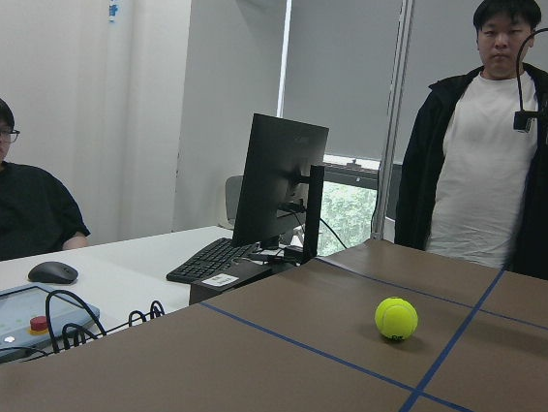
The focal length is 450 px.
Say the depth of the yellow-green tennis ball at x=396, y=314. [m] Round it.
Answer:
roughly 0.72 m
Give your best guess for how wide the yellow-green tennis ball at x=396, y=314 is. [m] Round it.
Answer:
roughly 0.07 m
